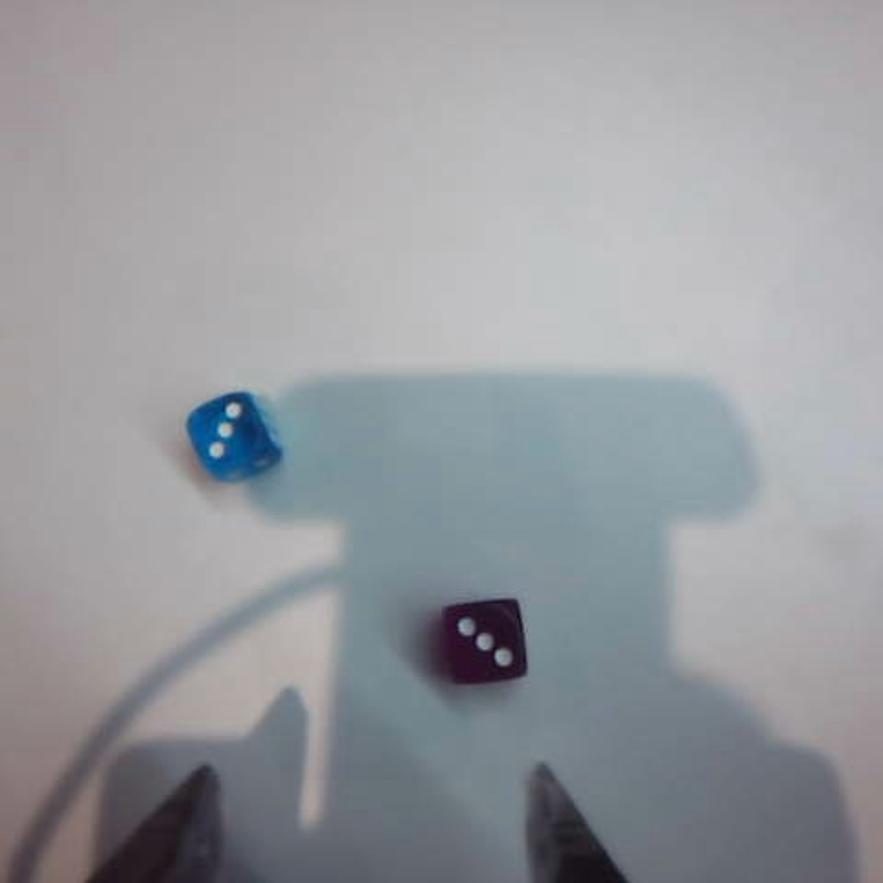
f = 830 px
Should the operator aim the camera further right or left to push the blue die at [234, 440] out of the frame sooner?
Right.

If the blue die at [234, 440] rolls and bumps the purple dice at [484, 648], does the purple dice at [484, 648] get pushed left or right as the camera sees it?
Right.

